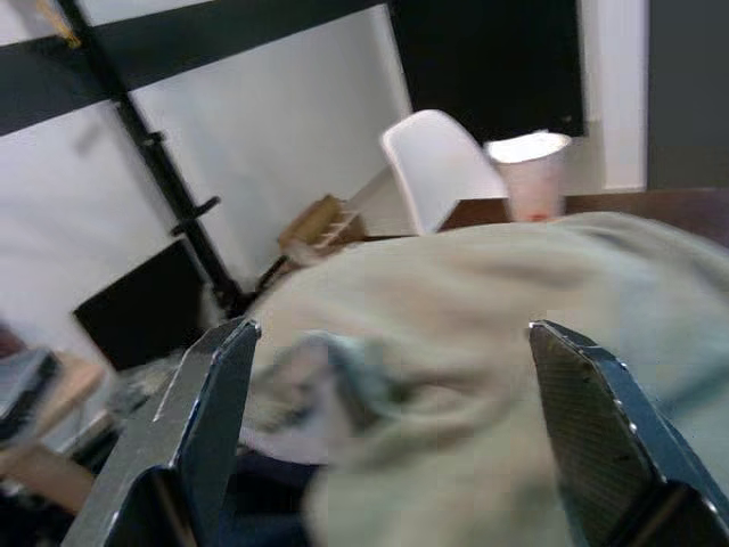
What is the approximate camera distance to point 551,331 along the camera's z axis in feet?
0.34

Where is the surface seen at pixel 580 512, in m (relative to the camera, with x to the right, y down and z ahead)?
(0.039, 0.043, 0.084)

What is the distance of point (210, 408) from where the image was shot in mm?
76

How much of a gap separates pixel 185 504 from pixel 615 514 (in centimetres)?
6.9

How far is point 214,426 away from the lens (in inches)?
3.08

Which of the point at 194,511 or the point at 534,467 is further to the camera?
the point at 534,467

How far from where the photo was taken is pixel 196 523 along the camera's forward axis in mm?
70

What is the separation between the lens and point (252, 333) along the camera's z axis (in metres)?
0.10

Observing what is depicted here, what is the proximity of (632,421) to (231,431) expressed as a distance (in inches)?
2.71

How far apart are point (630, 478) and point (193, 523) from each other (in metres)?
0.07

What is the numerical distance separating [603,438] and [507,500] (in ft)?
0.11

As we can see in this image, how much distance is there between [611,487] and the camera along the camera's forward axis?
77 mm

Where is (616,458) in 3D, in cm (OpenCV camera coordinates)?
(4.1, 3.0, 7.6)

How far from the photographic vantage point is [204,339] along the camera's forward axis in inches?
4.03

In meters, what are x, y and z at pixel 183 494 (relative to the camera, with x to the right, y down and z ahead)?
(-0.027, 0.032, 0.067)

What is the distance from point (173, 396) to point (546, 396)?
76 millimetres

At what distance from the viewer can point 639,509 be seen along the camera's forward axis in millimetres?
73

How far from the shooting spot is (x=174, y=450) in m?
0.07
